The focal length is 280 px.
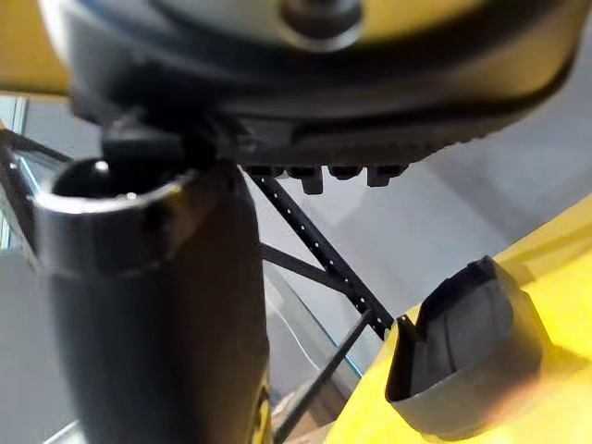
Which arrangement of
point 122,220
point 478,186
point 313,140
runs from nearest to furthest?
point 122,220
point 313,140
point 478,186

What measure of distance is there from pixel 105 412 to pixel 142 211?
0.035m

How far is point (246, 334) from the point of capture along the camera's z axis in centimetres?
6.7

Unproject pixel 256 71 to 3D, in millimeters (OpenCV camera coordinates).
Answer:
(-8, -28, 49)

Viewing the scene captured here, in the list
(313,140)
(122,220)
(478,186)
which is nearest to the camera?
(122,220)

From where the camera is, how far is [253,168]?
0.081 metres

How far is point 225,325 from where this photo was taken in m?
0.059

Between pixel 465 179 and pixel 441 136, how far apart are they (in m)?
0.738

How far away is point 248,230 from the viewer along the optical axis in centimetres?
6.7

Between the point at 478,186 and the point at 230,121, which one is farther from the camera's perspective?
the point at 478,186

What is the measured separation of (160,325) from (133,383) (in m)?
0.011

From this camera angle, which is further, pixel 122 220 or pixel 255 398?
pixel 255 398

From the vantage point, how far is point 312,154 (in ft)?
0.225

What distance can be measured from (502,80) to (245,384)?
8.4cm

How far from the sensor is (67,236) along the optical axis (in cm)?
4.1

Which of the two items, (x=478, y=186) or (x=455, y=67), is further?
(x=478, y=186)

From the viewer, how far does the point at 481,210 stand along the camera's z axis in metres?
0.687

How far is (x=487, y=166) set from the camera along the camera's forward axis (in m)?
0.665

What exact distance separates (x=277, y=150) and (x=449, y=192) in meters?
0.760

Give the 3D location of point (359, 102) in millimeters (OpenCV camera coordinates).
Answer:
(11, -24, 54)

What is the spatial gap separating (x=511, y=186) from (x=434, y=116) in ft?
2.443

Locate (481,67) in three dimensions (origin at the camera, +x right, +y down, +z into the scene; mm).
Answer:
(32, -29, 50)

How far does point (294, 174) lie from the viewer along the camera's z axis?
97mm
